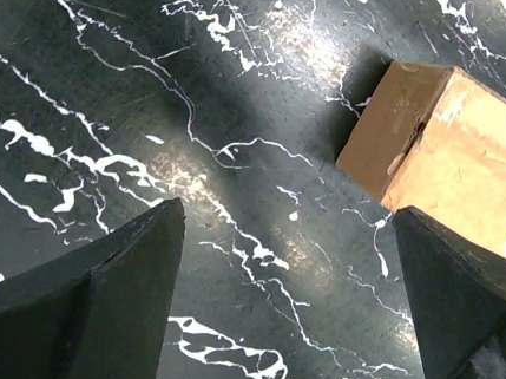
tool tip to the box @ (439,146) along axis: 6 cm.
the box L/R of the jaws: Right.
